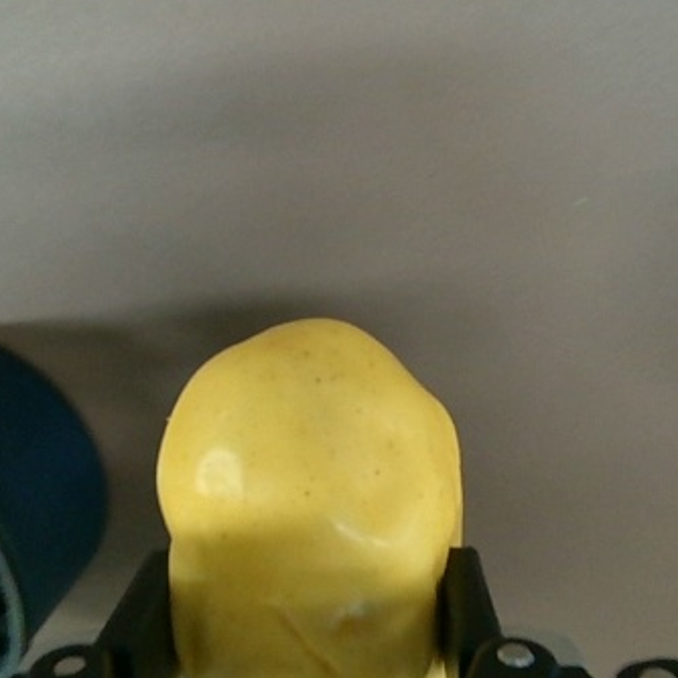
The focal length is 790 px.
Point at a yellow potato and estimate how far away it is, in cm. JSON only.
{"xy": [307, 469], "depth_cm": 13.7}
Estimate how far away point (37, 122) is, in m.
0.332
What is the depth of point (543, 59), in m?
0.291
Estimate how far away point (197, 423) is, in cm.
14.2
